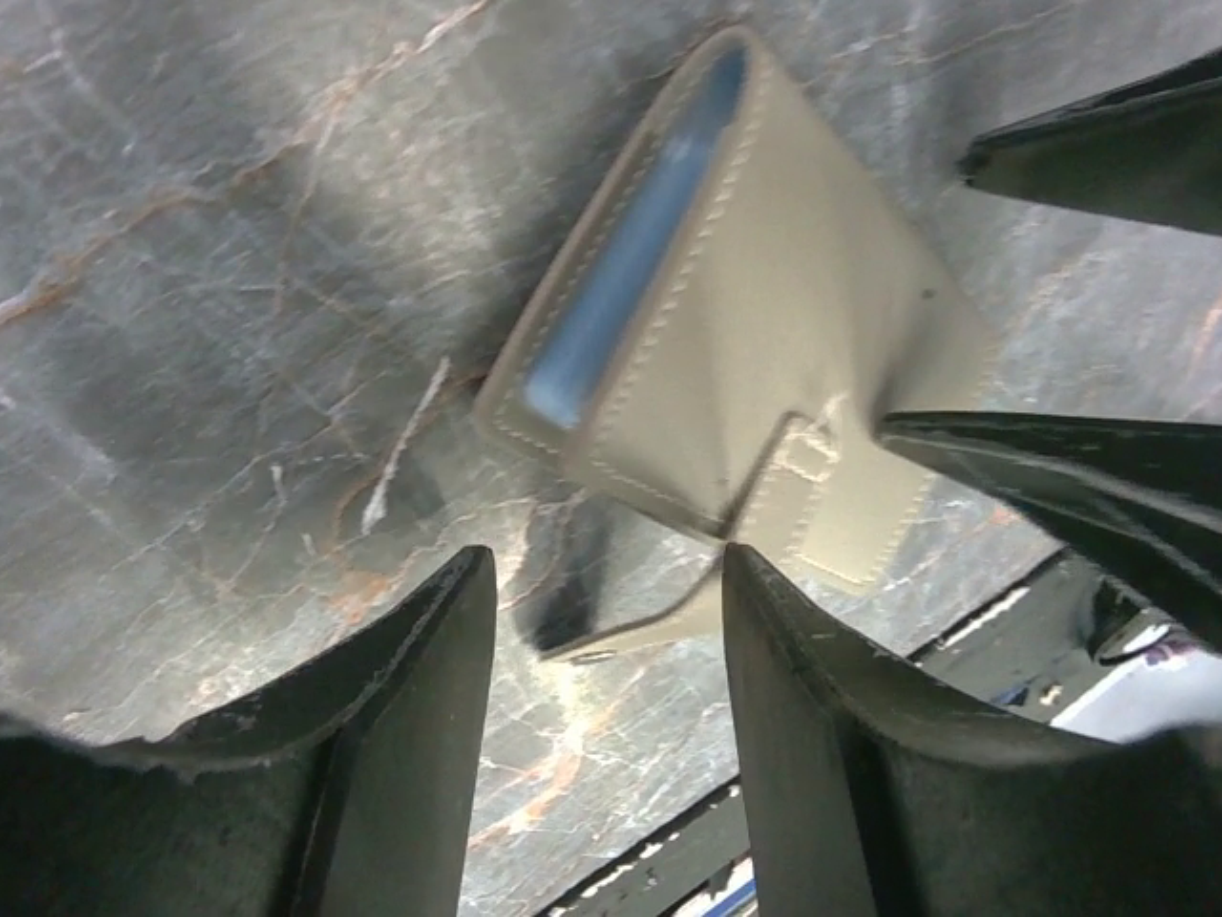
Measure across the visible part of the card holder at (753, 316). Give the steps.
Real size ≈ 7.1 cm
Opposite edges: (659, 520), (857, 163)
Size in the image = √((857 - 659)² + (520 - 163)²) = 408 px
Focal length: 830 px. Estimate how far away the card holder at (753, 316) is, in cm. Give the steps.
Distance = focal length · real size / size in the image = 830 · 7.1 / 408 = 14.4 cm
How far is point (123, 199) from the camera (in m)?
0.104
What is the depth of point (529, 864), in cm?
22.1
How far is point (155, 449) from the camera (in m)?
0.121
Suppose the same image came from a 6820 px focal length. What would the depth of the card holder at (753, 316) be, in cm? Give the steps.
Distance = focal length · real size / size in the image = 6820 · 7.1 / 408 = 118.7 cm
